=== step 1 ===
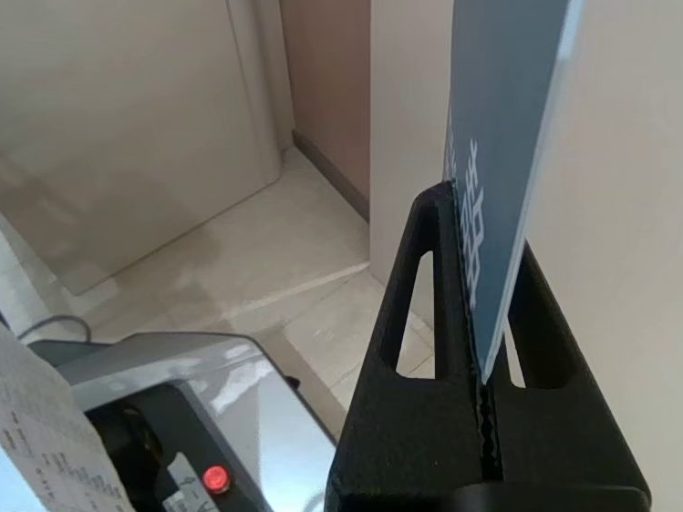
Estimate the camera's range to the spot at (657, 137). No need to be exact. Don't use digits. fifteen inches
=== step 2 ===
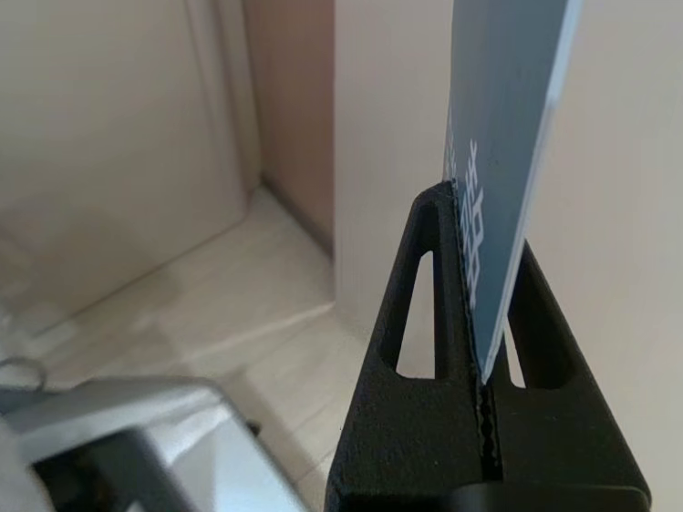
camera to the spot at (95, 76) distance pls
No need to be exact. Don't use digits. thirty-one inches
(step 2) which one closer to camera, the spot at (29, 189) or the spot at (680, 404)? the spot at (680, 404)
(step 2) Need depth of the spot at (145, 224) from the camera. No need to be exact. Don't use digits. forty inches
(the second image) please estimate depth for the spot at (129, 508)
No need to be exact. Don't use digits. twenty-six inches
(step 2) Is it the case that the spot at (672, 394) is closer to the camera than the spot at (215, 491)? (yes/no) yes
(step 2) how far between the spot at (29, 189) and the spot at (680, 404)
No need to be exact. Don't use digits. thirty-three inches
